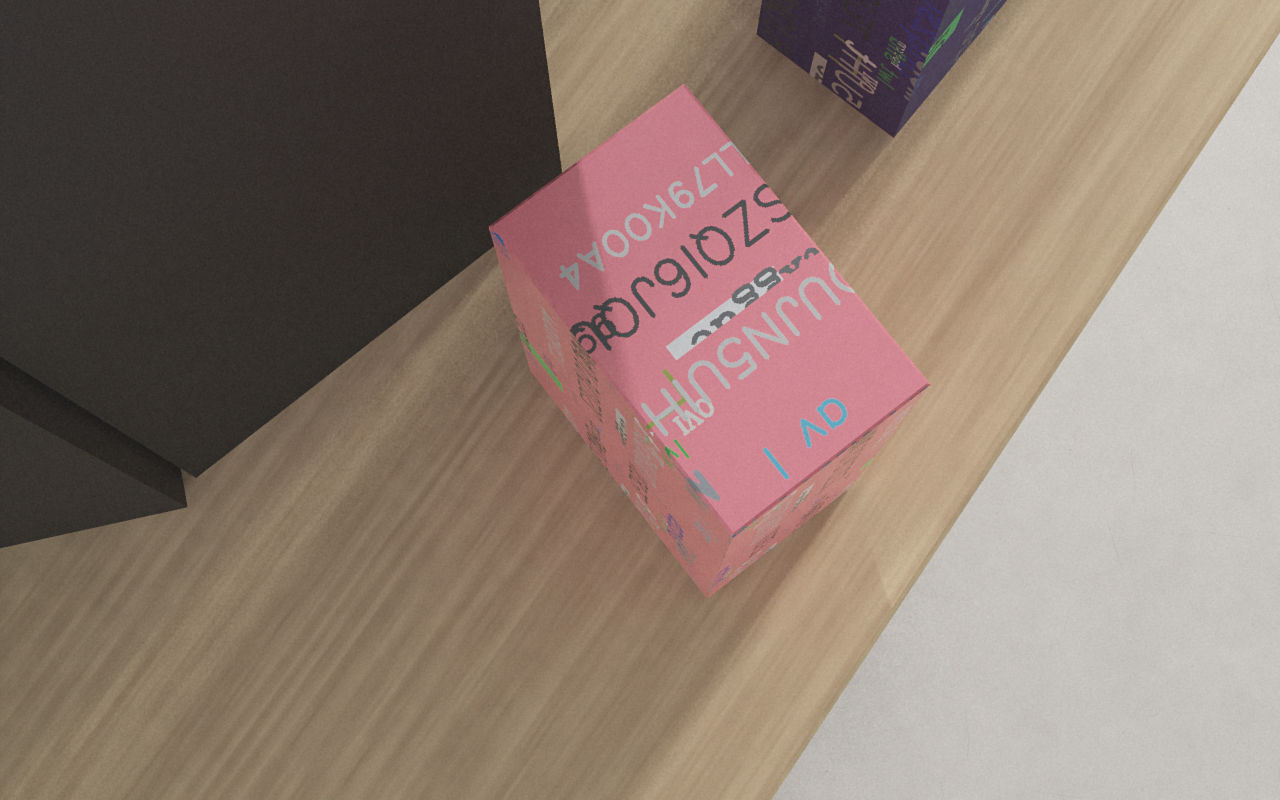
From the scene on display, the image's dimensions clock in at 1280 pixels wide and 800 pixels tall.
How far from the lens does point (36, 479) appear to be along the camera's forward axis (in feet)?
1.630

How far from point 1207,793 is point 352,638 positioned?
106.2 cm

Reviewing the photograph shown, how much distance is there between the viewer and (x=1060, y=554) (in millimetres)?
1488

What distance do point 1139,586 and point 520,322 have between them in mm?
1079

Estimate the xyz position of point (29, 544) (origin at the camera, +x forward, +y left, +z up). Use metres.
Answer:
(0.586, 0.202, -0.048)

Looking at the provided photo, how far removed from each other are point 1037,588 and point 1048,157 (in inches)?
36.35

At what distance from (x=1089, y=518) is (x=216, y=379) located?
1098 millimetres

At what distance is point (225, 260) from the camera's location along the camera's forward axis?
455mm

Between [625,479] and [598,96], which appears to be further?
[598,96]

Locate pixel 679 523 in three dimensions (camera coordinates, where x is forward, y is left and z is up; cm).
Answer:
(50.1, -1.1, -3.5)

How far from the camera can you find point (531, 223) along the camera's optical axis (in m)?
0.433

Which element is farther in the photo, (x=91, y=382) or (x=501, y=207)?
(x=501, y=207)

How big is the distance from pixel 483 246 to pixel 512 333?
0.031 metres

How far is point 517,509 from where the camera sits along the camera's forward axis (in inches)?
23.15

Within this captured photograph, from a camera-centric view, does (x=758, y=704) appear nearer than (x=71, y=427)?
No

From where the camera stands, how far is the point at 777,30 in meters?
0.604

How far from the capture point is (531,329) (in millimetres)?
505

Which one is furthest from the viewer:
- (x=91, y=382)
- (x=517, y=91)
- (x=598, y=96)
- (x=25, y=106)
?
(x=598, y=96)

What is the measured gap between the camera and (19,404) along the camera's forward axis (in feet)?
1.407

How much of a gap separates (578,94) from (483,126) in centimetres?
11.9

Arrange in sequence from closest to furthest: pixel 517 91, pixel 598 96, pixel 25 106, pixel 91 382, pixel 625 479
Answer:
pixel 25 106 < pixel 91 382 < pixel 517 91 < pixel 625 479 < pixel 598 96

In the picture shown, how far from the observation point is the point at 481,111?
1.616 feet

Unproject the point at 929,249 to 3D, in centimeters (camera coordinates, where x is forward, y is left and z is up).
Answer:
(60.5, -9.9, 5.1)
